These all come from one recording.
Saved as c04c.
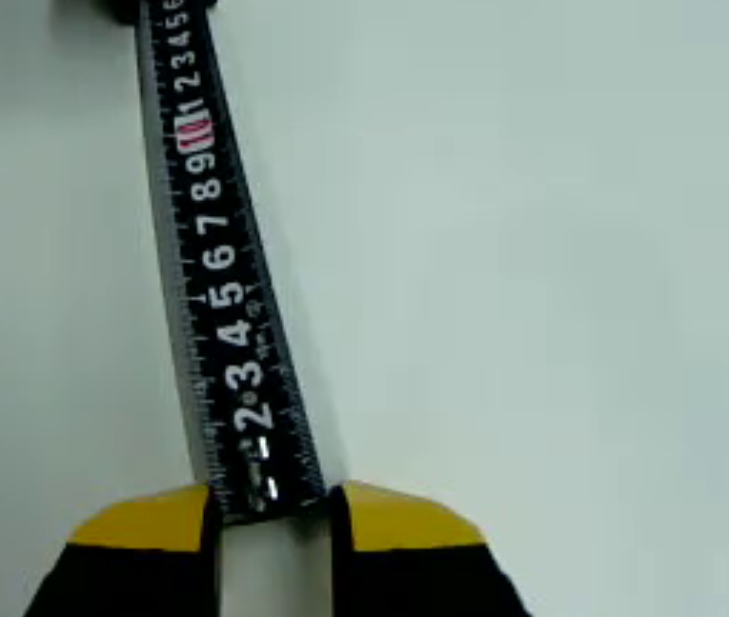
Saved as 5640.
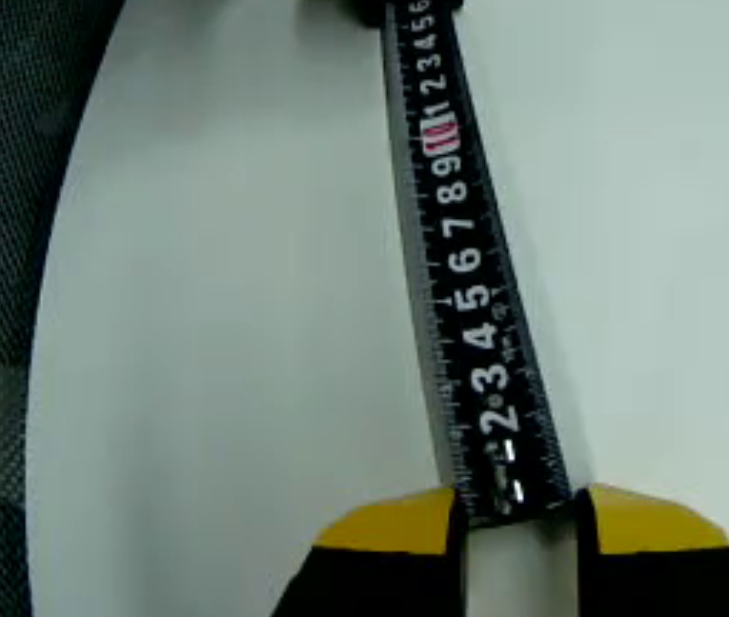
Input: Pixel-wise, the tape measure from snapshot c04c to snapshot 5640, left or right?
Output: Right
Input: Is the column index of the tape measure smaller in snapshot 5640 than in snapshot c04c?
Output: No
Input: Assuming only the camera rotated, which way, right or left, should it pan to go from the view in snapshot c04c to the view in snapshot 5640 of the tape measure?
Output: Left
